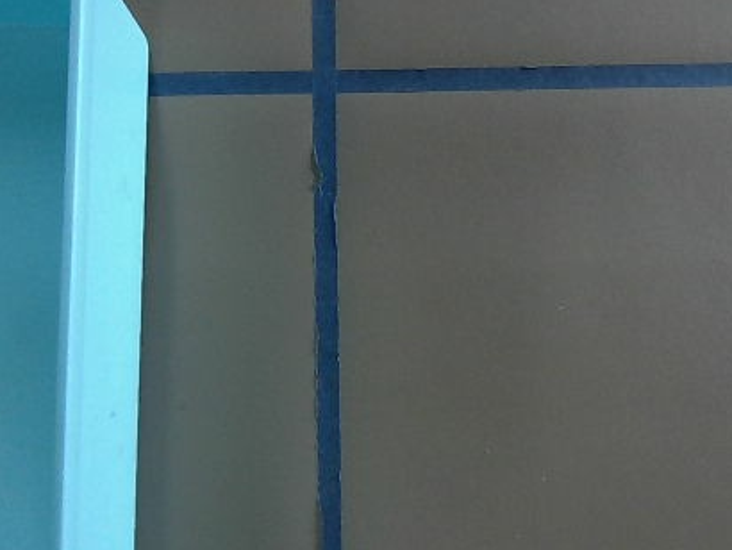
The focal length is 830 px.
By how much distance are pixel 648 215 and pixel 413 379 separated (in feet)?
0.41

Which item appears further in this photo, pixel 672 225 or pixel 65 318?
pixel 672 225

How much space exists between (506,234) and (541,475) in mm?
106

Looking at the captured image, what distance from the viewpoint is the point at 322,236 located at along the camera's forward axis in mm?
362

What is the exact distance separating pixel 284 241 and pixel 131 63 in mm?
97

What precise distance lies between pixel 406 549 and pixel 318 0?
0.24 m

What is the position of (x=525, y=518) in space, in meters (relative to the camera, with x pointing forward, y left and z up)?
(0.362, -0.070, -0.106)

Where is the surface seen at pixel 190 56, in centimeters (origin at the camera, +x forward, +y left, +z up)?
(36.3, 7.7, 9.6)

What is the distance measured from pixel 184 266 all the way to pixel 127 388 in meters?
0.06

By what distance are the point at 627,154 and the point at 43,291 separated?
26.1 cm

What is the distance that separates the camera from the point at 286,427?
14.31 inches

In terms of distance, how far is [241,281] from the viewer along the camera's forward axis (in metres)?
0.36

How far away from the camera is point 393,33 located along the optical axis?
0.36 metres

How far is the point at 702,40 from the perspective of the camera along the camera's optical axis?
1.173ft

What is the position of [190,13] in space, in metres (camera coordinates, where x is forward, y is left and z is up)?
(0.363, 0.077, 0.115)

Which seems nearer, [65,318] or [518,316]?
[65,318]

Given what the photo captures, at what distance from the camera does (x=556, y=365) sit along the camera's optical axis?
0.36m

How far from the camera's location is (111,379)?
31.2 centimetres

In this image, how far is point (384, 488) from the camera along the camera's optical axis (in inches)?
14.29

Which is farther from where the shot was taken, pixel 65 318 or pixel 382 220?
pixel 382 220

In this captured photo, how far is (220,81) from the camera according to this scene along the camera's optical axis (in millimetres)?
363
